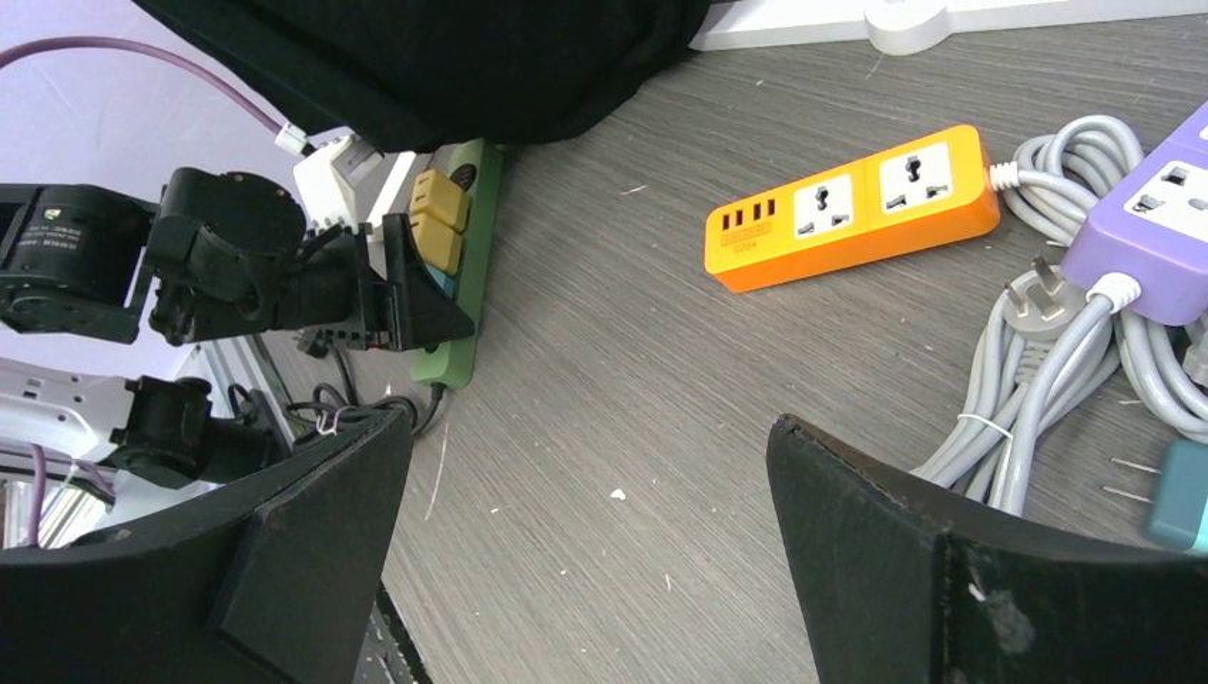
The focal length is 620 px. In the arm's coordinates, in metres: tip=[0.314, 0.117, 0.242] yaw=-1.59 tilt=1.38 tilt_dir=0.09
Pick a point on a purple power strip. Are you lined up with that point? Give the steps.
Purple power strip: pixel (1143, 235)
Going straight down, the gripper lands at: (813, 554)
Offset right in the image ≈ 0.157 m
Offset up in the image ≈ 0.088 m
Image right, in the arm's axes = (cos(yaw), sin(yaw)) = (cos(-1.59), sin(-1.59)) = (-0.019, -1.000)
Image up, in the arm's axes = (-sin(yaw), cos(yaw)) = (1.000, -0.019)
Move = offset right × image right + offset up × image up = 0.157 × (-0.019, -1.000) + 0.088 × (1.000, -0.019) = (0.085, -0.159) m
Goal = tip + move = (0.314, 0.117) + (0.085, -0.159) = (0.399, -0.042) m
Length of the move = √(0.085² + (-0.159)²) = 0.180 m
Lined up (within 0.02 m)? 0.180 ≥ 0.02, so no
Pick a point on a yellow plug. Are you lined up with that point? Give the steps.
Yellow plug: pixel (908, 200)
Going straight down, the gripper lands at: (813, 554)
Offset right in the image ≈ 0.088 m
Offset up in the image ≈ 0.159 m
Image right, in the arm's axes = (cos(yaw), sin(yaw)) = (cos(-1.59), sin(-1.59)) = (-0.019, -1.000)
Image up, in the arm's axes = (-sin(yaw), cos(yaw)) = (1.000, -0.019)
Move = offset right × image right + offset up × image up = 0.088 × (-0.019, -1.000) + 0.159 × (1.000, -0.019) = (0.157, -0.091) m
Goal = tip + move = (0.314, 0.117) + (0.157, -0.091) = (0.471, 0.026) m
Length of the move = √(0.157² + (-0.091)²) = 0.181 m
Lined up (within 0.02 m)? 0.181 ≥ 0.02, so no
